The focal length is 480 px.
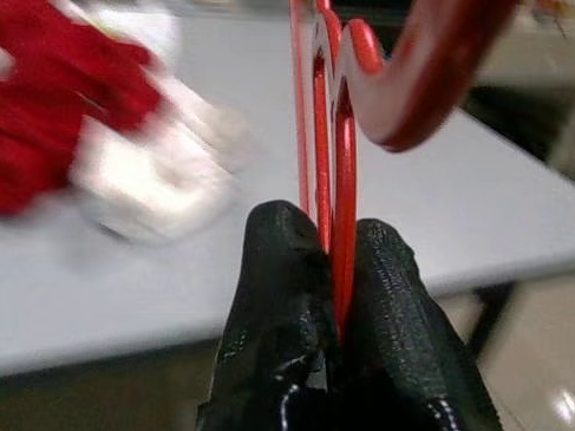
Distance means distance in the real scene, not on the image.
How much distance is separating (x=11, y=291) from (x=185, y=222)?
0.106 m

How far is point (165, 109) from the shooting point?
37.5cm

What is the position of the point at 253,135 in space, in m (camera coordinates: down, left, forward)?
(-0.075, 0.032, 0.442)

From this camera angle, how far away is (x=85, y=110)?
0.336m

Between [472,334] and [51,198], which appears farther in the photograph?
[472,334]

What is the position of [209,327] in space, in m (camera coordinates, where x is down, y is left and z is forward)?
(0.060, 0.042, 0.257)

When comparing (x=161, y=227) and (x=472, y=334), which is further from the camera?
(x=472, y=334)

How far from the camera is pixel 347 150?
7.2cm

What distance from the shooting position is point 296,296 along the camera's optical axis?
64 millimetres

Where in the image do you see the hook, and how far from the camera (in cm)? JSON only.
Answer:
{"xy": [465, 21], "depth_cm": 5.1}

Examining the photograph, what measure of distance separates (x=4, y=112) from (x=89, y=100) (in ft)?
0.178

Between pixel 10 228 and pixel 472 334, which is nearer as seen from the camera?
pixel 10 228

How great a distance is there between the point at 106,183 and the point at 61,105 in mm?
78

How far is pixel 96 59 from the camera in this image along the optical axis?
1.148 feet

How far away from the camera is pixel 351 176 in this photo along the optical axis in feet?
0.239

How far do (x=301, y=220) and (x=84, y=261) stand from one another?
0.231 metres

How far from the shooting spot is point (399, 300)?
66 millimetres

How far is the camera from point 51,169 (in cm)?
30.7
